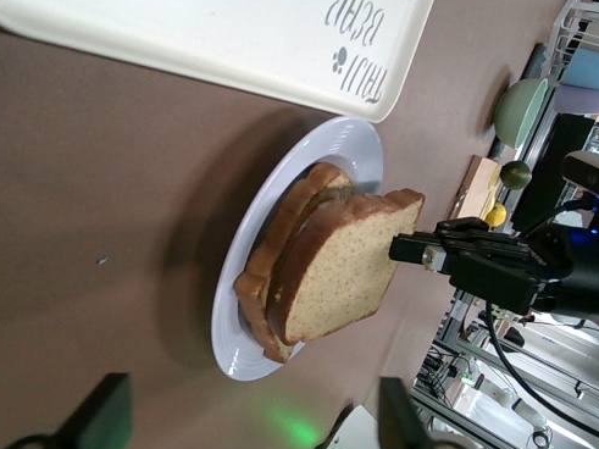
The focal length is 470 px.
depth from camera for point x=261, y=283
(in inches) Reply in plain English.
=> The distance between the lens and point x=261, y=283 is 11.7 inches.
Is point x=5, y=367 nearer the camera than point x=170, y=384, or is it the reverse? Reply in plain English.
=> When point x=5, y=367 and point x=170, y=384 are compared by distance to the camera, the closer is point x=5, y=367.
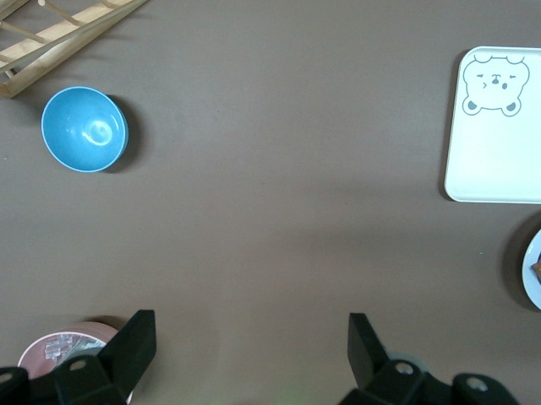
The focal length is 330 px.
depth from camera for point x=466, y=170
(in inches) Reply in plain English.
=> The distance between the lens and point x=466, y=170 is 23.3 inches.
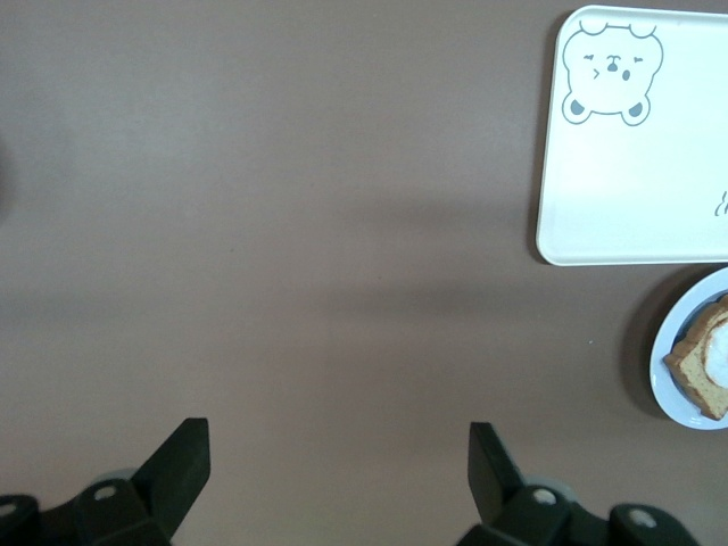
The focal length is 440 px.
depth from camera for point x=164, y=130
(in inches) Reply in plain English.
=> The distance between the lens and point x=164, y=130 is 16.4 inches.
